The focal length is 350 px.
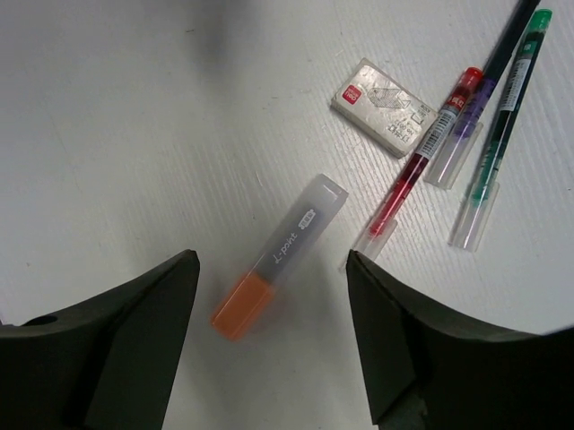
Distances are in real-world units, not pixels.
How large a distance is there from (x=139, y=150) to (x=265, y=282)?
0.394 feet

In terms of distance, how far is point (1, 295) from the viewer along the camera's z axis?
246mm

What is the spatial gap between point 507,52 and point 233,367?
0.255m

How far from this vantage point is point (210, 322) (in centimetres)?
23.1

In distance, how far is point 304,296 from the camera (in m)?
0.224

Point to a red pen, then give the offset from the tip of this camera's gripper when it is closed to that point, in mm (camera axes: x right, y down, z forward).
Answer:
[419,166], offset (84, -48, 56)

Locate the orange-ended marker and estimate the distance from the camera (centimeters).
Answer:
(279, 254), 21.1 centimeters

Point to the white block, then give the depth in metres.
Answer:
(383, 107), 0.198 metres

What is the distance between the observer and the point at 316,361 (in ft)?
0.741

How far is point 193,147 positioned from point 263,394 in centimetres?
16.8

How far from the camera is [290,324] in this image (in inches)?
8.90

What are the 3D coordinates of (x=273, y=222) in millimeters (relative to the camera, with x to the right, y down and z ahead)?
(-8, 1, 224)

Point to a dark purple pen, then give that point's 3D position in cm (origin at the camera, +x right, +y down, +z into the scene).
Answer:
(490, 75), at (11.8, -8.4, 20.2)

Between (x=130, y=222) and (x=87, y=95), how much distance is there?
0.090m

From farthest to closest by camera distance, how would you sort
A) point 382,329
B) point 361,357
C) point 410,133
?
point 410,133 → point 361,357 → point 382,329

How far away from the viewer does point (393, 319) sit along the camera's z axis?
0.088 m

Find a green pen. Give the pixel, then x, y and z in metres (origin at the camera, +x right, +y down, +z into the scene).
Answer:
(500, 111), at (0.124, -0.063, 0.202)

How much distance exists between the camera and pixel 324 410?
227mm

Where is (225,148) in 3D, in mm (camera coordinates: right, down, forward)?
(-39, -46, 224)

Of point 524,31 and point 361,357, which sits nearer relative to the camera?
point 361,357

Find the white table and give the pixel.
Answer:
(108, 116)

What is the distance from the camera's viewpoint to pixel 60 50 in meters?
0.232
